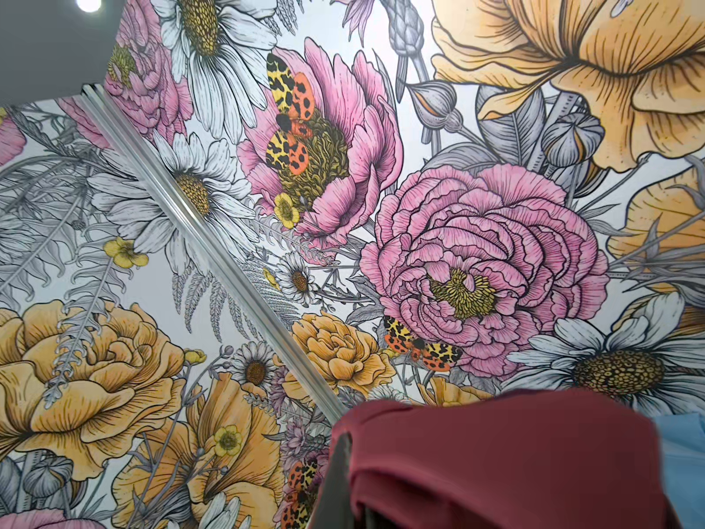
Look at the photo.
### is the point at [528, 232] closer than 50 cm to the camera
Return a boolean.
true

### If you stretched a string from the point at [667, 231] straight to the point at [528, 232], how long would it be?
approx. 12.6 cm

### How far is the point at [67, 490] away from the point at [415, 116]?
approx. 72.6 cm

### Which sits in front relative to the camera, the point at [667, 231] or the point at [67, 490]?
the point at [667, 231]

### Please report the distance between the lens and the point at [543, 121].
approx. 31.3 cm

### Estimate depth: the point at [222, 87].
approx. 49.3 cm

